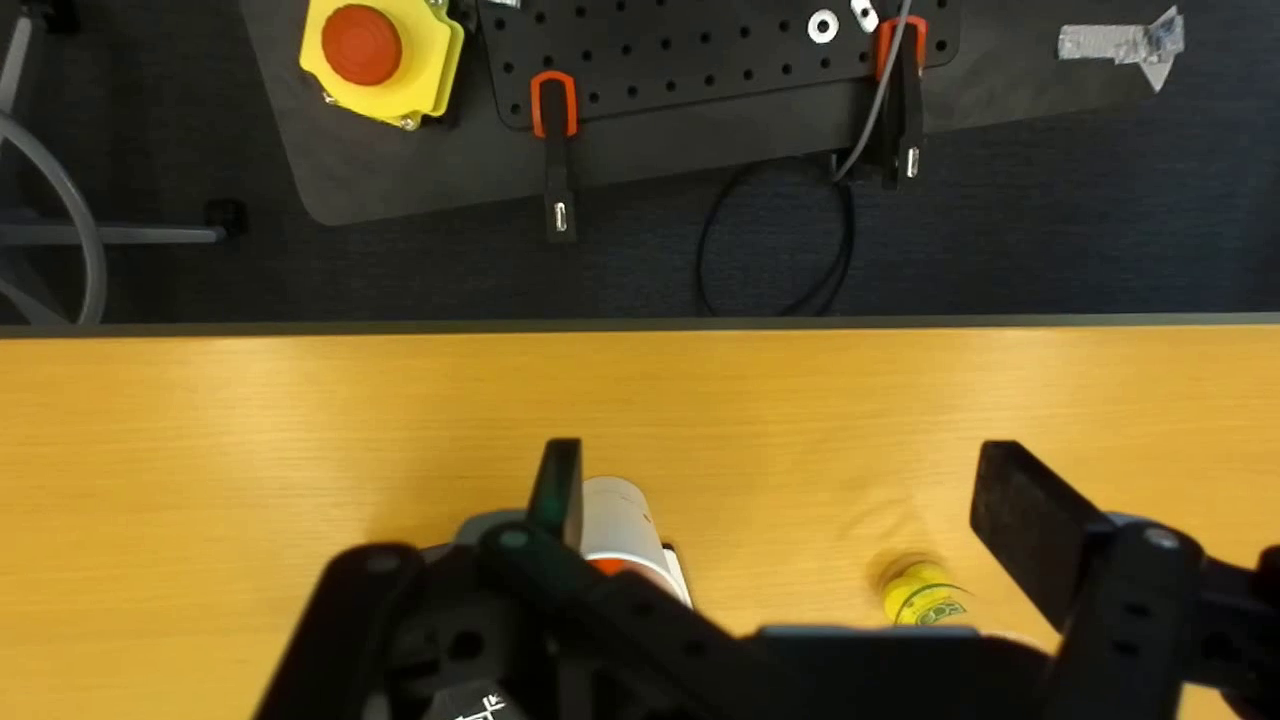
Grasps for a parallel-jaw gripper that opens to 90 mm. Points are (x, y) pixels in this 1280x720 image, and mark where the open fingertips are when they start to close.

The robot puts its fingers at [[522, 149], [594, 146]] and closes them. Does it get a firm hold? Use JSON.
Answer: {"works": true}

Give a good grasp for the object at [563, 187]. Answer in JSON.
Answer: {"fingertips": [[530, 152], [583, 151]]}

